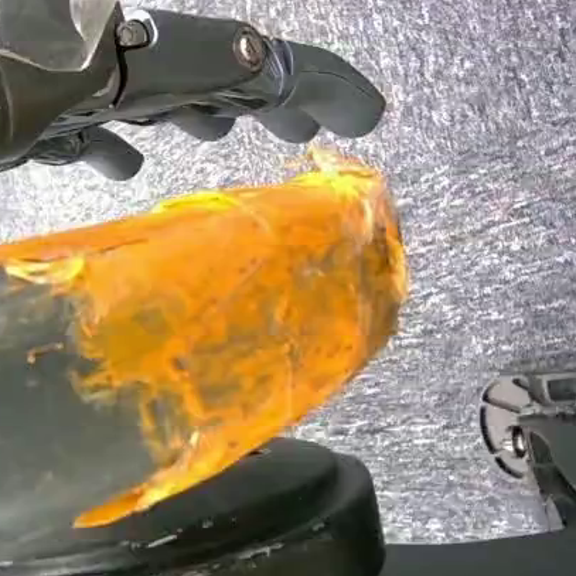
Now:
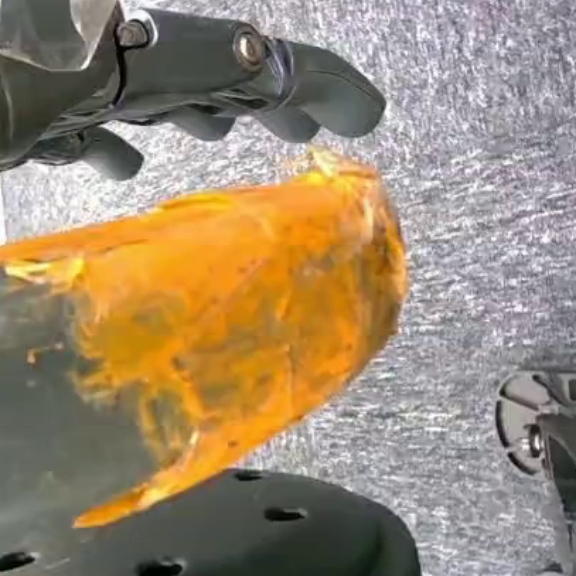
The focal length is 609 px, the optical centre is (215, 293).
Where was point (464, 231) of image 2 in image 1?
[438, 244]
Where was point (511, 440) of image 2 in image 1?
[497, 445]
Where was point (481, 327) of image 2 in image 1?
[461, 337]
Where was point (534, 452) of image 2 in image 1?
[518, 452]
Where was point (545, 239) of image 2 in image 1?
[514, 247]
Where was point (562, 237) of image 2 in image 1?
[530, 243]
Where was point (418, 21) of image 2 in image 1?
[380, 49]
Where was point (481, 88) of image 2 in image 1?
[444, 108]
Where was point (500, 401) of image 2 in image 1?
[483, 407]
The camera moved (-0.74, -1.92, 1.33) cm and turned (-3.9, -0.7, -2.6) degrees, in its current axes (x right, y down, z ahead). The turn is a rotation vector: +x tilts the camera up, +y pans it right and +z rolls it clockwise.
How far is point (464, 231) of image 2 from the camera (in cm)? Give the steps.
Match in image 1: (438, 244)
Lens distortion: small
Without the rotation = (438, 244) rotated by (3.9, 0.7, 2.6) degrees = (451, 212)
Shift in y = 212 - 231 = -19 px
Pixels from centre = 212 - 293 = -81 px
Depth = (focal length × move down - pixels from centre × move ahead) / shift = (609 × (-1.92) - (-81) × 1.33) / (-19) = (-1169.28 - (-107.73)) / (-19) = -1061.55 / (-19) = 55.9 cm
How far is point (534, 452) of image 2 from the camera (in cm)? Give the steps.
Match in image 1: (518, 452)
Lens distortion: small
Without the rotation = (518, 452) rotated by (3.9, 0.7, 2.6) degrees = (516, 423)
Shift in y = 423 - 452 = -29 px
Pixels from centre = 423 - 293 = 130 px
Depth = (focal length × move down - pixels from centre × move ahead) / shift = (609 × (-1.92) - 130 × 1.33) / (-29) = (-1169.28 - 172.9) / (-29) = -1342.18 / (-29) = 46.3 cm
